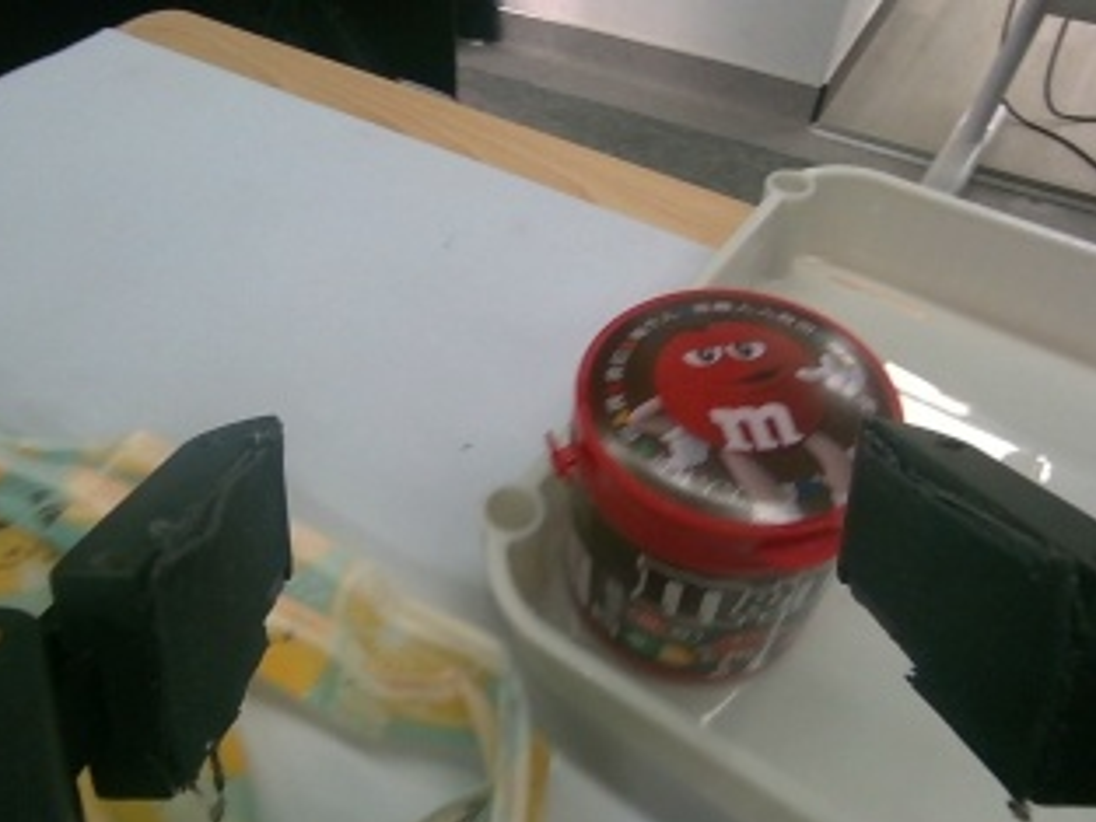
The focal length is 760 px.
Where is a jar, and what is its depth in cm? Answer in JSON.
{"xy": [712, 473], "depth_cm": 13.9}
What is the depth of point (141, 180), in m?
0.343
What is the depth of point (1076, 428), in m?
0.238
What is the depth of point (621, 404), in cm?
15.1
